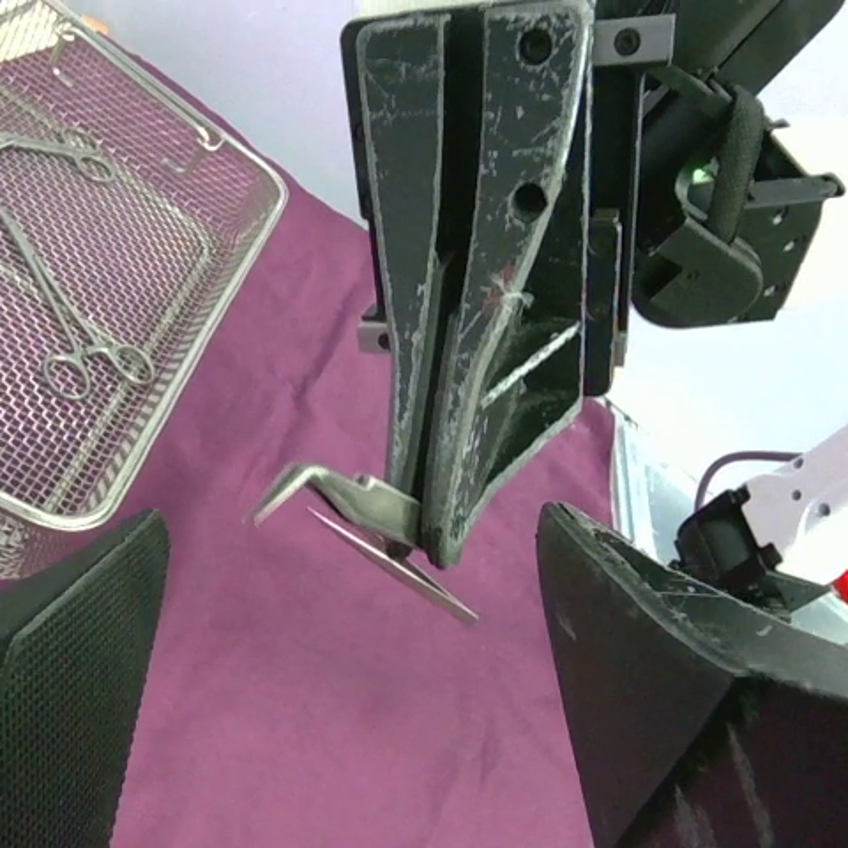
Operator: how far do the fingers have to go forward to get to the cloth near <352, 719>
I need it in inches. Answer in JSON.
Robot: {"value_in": 2.2}
